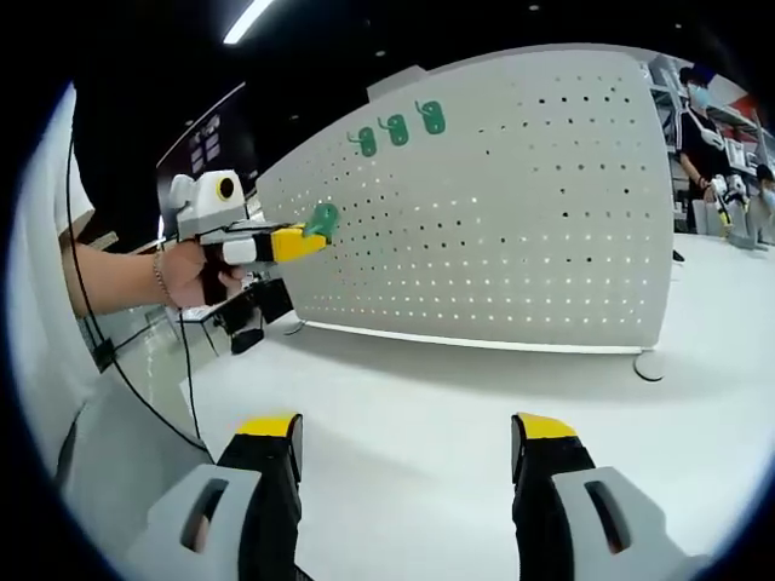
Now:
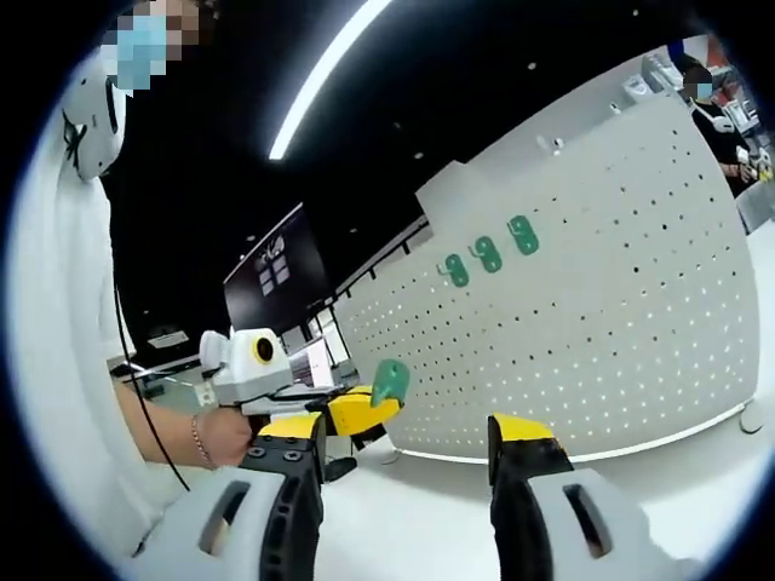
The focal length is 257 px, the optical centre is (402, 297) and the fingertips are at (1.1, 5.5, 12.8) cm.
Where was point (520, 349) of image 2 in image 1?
[417, 221]
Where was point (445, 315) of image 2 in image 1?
[350, 181]
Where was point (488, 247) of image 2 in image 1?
[398, 123]
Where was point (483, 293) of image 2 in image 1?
[387, 164]
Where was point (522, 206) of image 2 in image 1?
[439, 95]
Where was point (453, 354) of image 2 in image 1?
[353, 219]
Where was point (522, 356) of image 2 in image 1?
[416, 227]
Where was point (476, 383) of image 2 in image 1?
[371, 250]
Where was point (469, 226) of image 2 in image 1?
[386, 106]
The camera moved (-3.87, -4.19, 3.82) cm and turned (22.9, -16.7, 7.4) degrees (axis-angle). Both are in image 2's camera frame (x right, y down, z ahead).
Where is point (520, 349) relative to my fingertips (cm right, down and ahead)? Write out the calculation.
Match in image 1: (417, 221)
Lens distortion: too large to triangulate
Estimated depth ≈ 29.0 cm
Right of the camera ≈ 14.6 cm
Down from the camera ≈ 6.4 cm
Offset = (right, down, depth) − fingertips = (14.6, 6.4, 29.0) − (1.1, 5.5, 12.8) = (13.5, 0.9, 16.2) cm
Would closing now pinch that exact spot? no
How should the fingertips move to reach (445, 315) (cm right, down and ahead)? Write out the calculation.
Match in image 1: (350, 181)
Lens distortion: too large to triangulate
Estimated depth ≈ 36.2 cm
Right of the camera = (x − centre x) × depth / focal length = (445 − 402) × 36.2 / 257 = 6.1 cm
Down from the camera = (y − centre y) × depth / focal length = (315 − 297) × 36.2 / 257 = 2.5 cm
Offset = (right, down, depth) − fingertips = (6.1, 2.5, 36.2) − (1.1, 5.5, 12.8) = (5.0, -3.0, 23.4) cm
Would closing now pinch that exact spot? no
